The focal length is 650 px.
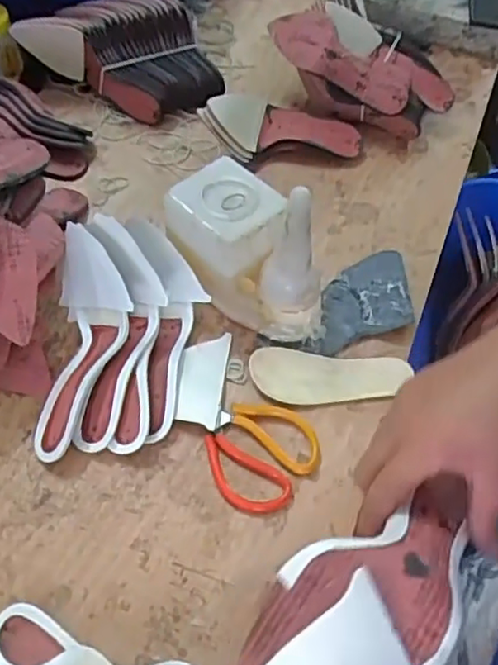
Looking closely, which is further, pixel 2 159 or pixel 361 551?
pixel 2 159

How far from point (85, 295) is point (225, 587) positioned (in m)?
0.346

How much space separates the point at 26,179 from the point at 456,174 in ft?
1.963

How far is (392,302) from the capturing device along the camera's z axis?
2.537ft

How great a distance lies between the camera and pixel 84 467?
670 millimetres

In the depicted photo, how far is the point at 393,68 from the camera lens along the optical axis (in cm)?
93.2

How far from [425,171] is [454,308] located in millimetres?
209

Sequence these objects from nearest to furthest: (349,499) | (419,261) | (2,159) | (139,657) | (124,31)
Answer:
(139,657) → (349,499) → (2,159) → (419,261) → (124,31)

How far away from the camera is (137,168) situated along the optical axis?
91.7 cm

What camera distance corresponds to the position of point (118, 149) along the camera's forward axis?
0.940 meters

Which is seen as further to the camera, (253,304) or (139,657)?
(253,304)

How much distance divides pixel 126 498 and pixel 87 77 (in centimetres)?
65.0

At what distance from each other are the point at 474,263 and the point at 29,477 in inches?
27.72

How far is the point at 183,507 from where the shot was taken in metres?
0.648

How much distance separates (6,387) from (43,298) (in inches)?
4.52

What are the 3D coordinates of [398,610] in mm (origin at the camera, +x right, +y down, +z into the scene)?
(73, 136, 317)

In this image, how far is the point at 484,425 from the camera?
1.206ft

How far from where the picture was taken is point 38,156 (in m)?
0.732

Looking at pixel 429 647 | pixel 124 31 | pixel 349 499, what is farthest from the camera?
pixel 124 31

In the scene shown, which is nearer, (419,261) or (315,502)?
(315,502)

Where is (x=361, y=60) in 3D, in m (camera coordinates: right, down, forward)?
(0.164, -0.396, 0.933)

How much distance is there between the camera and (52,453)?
0.666 metres

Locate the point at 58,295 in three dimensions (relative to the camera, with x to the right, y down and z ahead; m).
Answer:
(-0.225, -0.044, 0.768)
